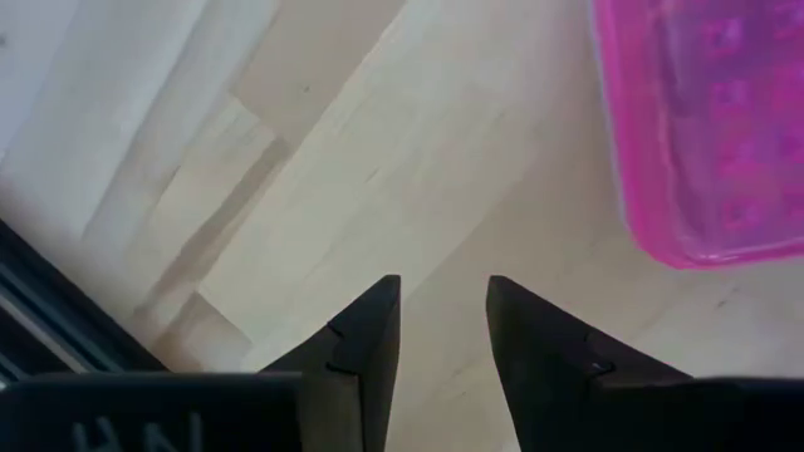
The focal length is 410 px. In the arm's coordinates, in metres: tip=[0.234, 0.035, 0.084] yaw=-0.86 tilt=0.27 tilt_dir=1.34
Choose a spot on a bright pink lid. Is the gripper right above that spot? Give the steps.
Bright pink lid: at (701, 57)
Going straight down, the gripper lands at: (457, 243)
Offset right in the picture ≈ 0.100 m
Offset up in the picture ≈ 0.083 m
Picture right, in the arm's axes = (cos(yaw), sin(yaw)) = (cos(-0.86), sin(-0.86)) = (0.652, -0.758)
Picture up, in the arm's axes = (-sin(yaw), cos(yaw)) = (0.758, 0.652)
Move = offset right × picture right + offset up × picture up = 0.100 × (0.652, -0.758) + 0.083 × (0.758, 0.652) = (0.128, -0.022) m
Target = tip + move = (0.234, 0.035) + (0.128, -0.022) = (0.362, 0.013) m
Length of the move = √(0.128² + (-0.022)²) = 0.130 m
Lined up (within 0.02 m)? 0.130 ≥ 0.02, so no
